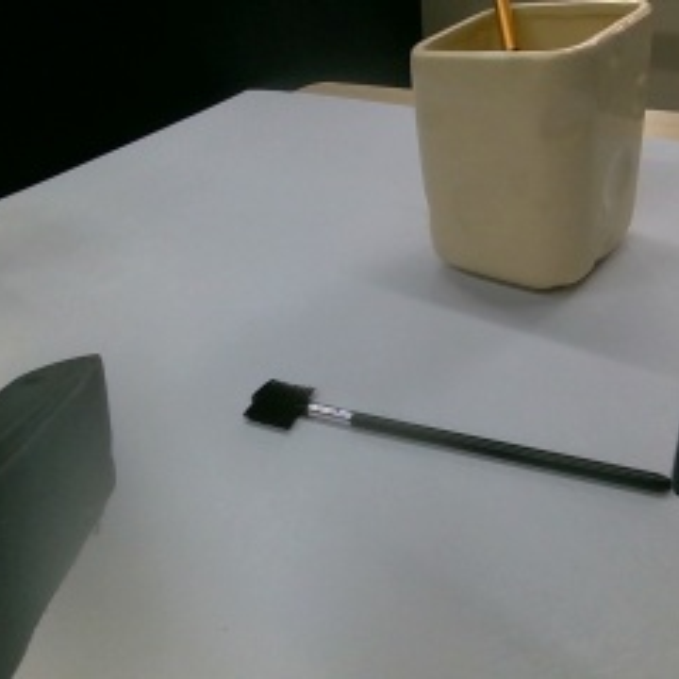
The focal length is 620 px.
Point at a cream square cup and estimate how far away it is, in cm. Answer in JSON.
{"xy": [533, 137], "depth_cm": 24.1}
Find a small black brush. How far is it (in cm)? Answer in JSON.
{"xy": [445, 434], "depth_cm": 22.9}
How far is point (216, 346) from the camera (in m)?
0.310
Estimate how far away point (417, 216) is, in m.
0.380
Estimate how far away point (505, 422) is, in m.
0.233
